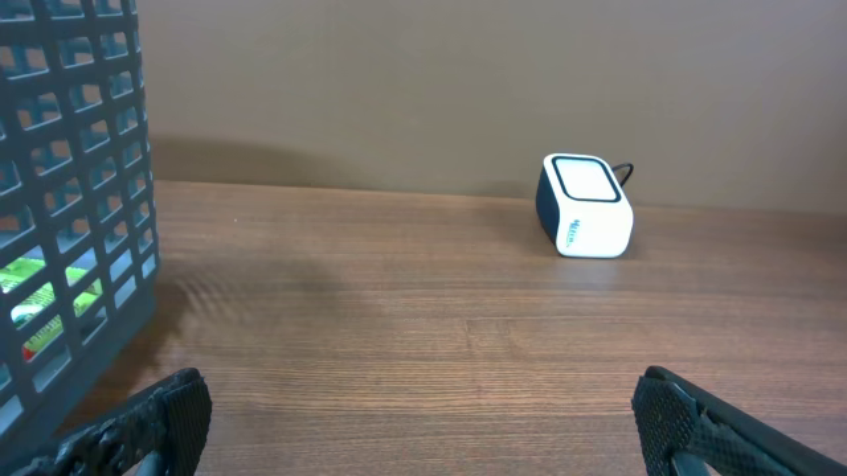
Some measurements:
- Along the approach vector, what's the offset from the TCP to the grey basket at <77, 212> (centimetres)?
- Roughly 15.8 centimetres.
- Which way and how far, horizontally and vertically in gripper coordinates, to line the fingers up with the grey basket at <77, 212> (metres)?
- Left: 0.202 metres; down: 0.023 metres.
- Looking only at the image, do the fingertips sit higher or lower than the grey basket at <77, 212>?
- Lower.
